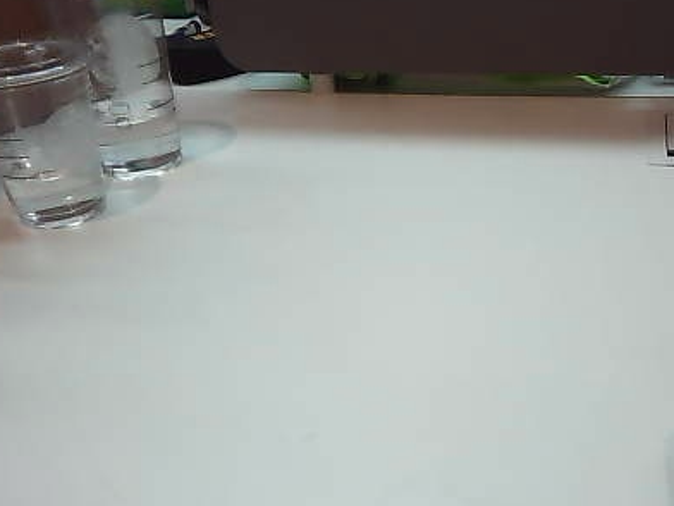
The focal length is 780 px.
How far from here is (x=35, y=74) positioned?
1.566 feet

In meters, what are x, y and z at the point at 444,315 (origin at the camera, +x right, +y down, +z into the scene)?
(0.055, 0.032, 0.399)

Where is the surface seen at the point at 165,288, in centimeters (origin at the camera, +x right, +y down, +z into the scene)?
(-9.7, 2.1, 45.5)

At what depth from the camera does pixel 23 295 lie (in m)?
0.46

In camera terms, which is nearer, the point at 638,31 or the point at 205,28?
the point at 638,31

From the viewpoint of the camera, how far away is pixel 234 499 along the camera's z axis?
0.982 ft

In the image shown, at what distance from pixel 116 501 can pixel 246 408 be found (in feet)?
0.22

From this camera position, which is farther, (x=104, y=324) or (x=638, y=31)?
(x=638, y=31)

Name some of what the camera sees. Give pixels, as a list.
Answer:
- clear plastic tapered coffee cup (114, 64)

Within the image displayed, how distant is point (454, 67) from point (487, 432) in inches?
18.03

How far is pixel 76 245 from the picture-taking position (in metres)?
0.52

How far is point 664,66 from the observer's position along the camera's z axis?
0.64 metres

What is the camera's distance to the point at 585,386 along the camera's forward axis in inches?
13.26

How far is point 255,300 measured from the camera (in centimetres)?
43.3

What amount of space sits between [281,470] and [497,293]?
0.16m

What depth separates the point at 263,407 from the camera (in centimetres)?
34.8

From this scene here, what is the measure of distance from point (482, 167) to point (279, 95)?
0.27 metres

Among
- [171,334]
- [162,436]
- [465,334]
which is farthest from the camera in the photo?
[171,334]
